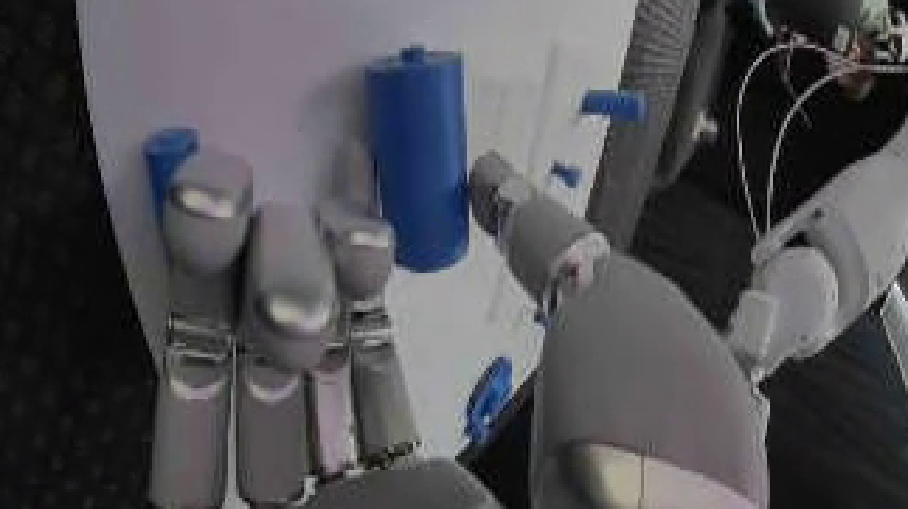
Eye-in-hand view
Operator: The blue cylinder seen at 423,153 width? Measure in cm. A rough figure will do.
Robot: 3 cm
Operator: What distance is the blue cylinder seen at 423,153 from the camera at? Measure in cm. A rough figure will do.
Robot: 12 cm
